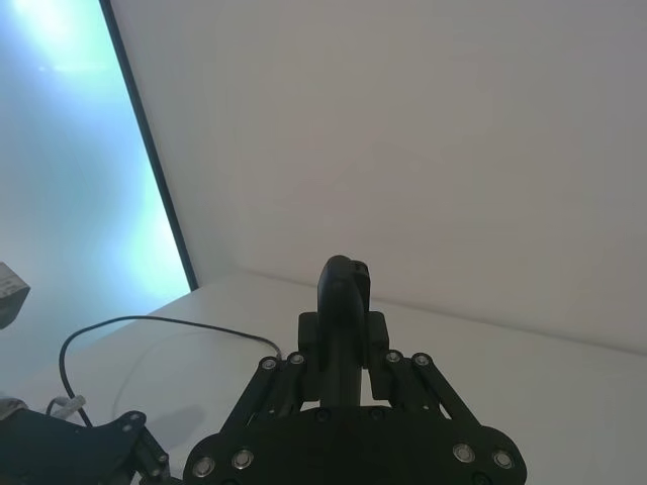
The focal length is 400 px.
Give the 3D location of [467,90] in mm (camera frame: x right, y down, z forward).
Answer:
(157, -164, 425)

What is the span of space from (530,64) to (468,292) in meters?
0.295

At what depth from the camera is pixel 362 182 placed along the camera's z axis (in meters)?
0.578

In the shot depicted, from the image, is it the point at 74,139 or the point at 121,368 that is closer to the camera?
the point at 121,368

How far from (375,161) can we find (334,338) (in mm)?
431

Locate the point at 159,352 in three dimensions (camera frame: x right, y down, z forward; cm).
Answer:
(-24.2, 16.4, 59.2)

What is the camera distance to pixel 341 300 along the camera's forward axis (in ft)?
0.491

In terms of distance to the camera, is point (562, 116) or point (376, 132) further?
point (376, 132)

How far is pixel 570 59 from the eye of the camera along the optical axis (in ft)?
1.179

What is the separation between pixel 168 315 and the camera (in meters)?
0.694

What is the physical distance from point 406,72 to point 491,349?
353 mm

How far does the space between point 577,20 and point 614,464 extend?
0.382 meters

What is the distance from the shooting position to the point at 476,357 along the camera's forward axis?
1.596 ft

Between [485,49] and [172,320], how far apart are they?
596 mm

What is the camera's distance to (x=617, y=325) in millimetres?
437

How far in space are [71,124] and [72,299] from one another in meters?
0.396

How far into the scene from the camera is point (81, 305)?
93.5 cm

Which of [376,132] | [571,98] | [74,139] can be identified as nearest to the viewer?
[571,98]

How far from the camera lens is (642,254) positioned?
0.390 m

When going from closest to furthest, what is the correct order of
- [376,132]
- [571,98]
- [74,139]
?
[571,98] → [376,132] → [74,139]

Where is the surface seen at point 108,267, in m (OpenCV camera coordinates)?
(-0.506, 0.058, 0.943)

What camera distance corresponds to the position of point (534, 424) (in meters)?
0.383
